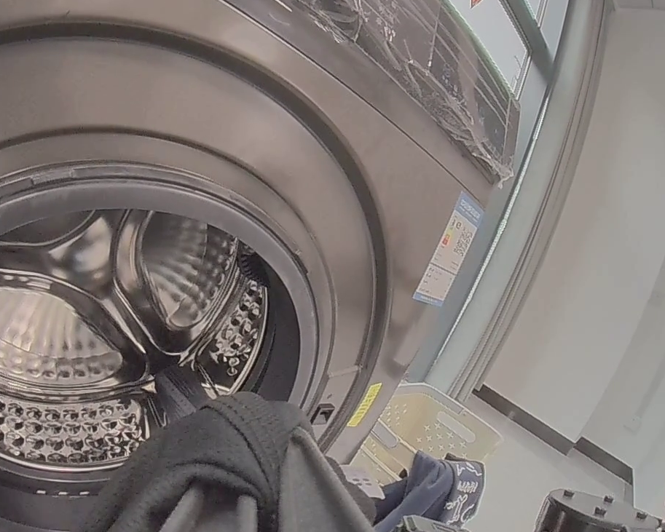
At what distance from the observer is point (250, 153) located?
0.691 ft

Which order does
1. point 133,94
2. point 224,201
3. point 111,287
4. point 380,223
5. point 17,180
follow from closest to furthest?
point 17,180 < point 133,94 < point 224,201 < point 380,223 < point 111,287

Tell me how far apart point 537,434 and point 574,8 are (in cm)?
255.4

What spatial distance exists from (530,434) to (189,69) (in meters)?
2.495

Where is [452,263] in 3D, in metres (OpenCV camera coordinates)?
(0.122, -0.002, 0.385)

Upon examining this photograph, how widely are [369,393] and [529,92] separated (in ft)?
7.175

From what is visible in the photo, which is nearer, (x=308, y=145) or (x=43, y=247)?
(x=308, y=145)

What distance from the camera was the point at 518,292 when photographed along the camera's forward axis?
2.110 m

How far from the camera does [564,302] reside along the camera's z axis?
2.093 meters

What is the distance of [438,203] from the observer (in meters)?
0.329

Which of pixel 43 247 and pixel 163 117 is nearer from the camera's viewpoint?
pixel 163 117

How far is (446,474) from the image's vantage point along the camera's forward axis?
0.570 metres

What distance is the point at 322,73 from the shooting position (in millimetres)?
205

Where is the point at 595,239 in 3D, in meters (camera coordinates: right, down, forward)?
(1.529, -0.119, 2.013)

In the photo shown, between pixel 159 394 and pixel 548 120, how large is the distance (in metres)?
2.384

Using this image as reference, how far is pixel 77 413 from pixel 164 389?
131mm

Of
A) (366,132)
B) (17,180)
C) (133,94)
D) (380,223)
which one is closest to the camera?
(17,180)

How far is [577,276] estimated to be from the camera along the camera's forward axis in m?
2.057

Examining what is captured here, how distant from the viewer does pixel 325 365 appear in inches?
13.17

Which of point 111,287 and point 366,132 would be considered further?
point 111,287

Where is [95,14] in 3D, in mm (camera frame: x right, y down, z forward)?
(-99, -110, 121)

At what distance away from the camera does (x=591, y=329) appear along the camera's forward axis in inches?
78.34

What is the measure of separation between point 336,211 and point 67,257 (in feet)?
1.173
